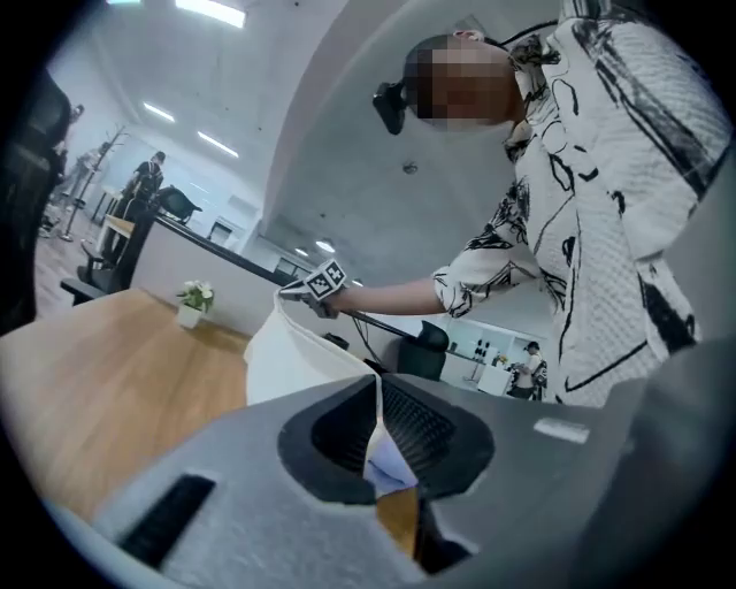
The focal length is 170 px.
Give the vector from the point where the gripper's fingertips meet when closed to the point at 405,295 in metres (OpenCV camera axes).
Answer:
(0.071, -0.043, 0.311)

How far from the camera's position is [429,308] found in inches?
16.29

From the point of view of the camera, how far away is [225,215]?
3700 mm

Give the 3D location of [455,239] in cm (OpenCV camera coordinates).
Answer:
(198.8, -123.1, 387.5)

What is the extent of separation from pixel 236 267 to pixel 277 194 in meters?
2.757

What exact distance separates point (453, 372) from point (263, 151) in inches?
217.20

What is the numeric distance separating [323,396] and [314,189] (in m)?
4.860

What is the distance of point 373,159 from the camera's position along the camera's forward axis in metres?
2.616

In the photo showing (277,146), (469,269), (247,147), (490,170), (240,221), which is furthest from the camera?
(240,221)

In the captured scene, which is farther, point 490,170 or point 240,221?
point 240,221

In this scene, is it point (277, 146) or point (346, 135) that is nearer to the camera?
point (277, 146)

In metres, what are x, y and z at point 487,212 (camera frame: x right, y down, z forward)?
(2.087, -1.447, 2.708)

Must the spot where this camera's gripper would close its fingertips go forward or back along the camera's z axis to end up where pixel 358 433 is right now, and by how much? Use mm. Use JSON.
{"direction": "back", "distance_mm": 29}

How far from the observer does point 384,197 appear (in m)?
3.459

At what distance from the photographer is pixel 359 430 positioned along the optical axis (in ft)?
0.269

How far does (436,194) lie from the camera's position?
2.891 meters

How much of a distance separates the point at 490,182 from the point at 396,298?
2.976 meters

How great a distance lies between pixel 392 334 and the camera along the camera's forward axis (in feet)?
3.600

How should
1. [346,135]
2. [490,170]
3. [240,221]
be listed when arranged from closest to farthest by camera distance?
[490,170] → [346,135] → [240,221]

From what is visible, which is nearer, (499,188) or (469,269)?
(469,269)

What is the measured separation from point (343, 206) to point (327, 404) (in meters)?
4.811

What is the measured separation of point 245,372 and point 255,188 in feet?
17.934

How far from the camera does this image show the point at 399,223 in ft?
13.682

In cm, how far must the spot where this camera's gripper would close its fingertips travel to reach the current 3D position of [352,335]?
83.1

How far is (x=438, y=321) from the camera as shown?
591.9 cm

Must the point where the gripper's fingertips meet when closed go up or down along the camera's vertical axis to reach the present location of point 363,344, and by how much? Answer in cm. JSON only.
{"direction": "down", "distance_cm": 25.4}

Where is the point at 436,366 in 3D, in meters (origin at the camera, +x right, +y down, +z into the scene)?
(0.474, 0.569, 1.207)
